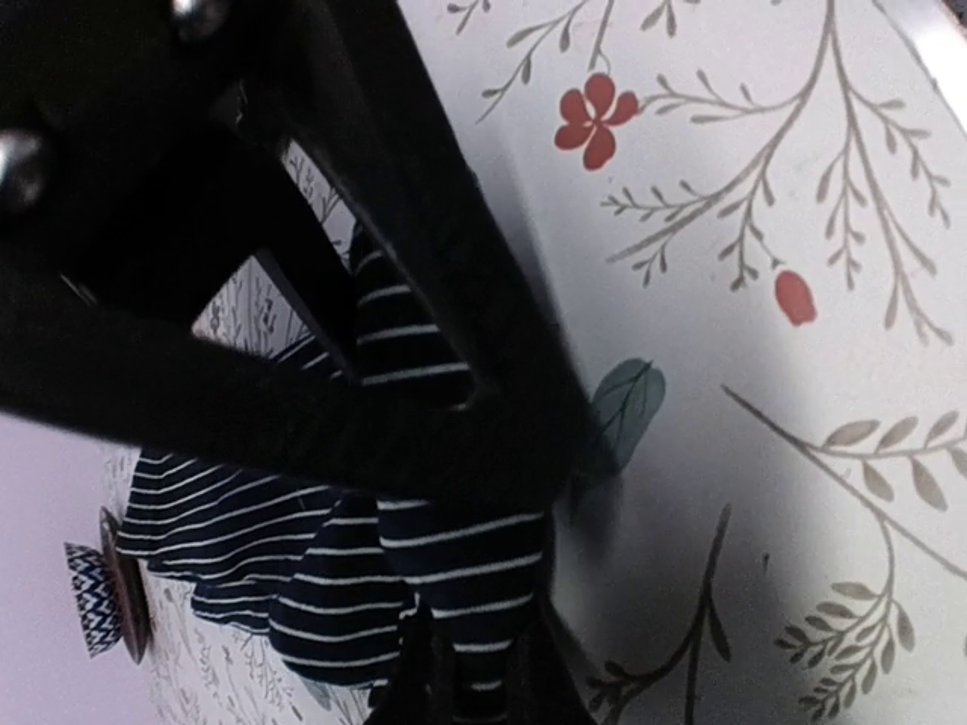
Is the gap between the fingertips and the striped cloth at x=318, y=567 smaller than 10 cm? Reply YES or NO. YES
